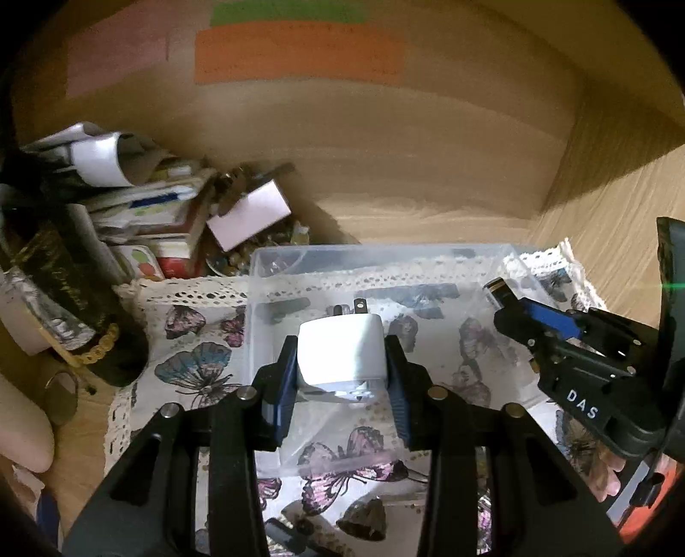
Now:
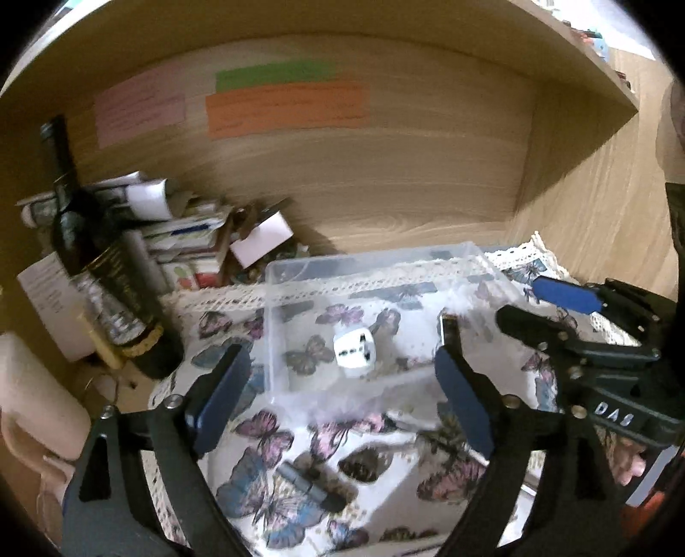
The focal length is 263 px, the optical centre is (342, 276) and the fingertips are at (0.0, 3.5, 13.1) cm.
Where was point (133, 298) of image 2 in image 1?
[76, 297]
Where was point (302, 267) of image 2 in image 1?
[298, 257]
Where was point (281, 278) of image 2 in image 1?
[270, 269]
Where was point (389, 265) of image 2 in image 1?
[405, 259]
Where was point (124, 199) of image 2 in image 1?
[69, 160]
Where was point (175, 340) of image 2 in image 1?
[139, 336]
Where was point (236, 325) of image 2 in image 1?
[211, 326]
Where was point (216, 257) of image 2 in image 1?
[186, 239]
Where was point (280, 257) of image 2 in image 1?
[271, 240]
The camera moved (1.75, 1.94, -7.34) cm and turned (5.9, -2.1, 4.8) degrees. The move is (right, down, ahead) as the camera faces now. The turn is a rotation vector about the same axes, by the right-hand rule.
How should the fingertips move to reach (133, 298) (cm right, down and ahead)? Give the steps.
In image 1: (76, 297)
Lens distortion: too large to triangulate
Estimated depth ≈ 18.7 cm
Right of the camera ≈ -19.4 cm
Down from the camera ≈ 2.1 cm
Offset = (right, down, depth) − fingertips = (-19.4, 2.1, 18.7) − (0.0, 3.5, 13.1) = (-19.4, -1.4, 5.6) cm
Would closing now pinch that exact spot? no
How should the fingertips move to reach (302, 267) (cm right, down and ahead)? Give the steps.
In image 1: (298, 257)
Lens distortion: small
Without the rotation = (298, 257) rotated by (-5.9, 2.1, -4.8) degrees = (308, 287)
Shift in y = 287 − 267 = 20 px
Pixels from centre = 287 − 276 = 11 px
Depth = (focal length × move down − pixels from centre × move ahead) / shift = (263 × 1.94 − 11 × (-7.34)) / 20 = (510.22 − (-80.74)) / 20 = 590.96 / 20 = 29.5 cm
Right of the camera = (x − centre x) × depth / focal length = (302 − 342) × 29.5 / 263 = -4.5 cm
Down from the camera = (y − centre y) × depth / focal length = (267 − 276) × 29.5 / 263 = -1.0 cm
Offset = (right, down, depth) − fingertips = (-4.5, -1.0, 29.5) − (0.0, 3.5, 13.1) = (-4.5, -4.5, 16.4) cm
Would closing now pinch that exact spot? no
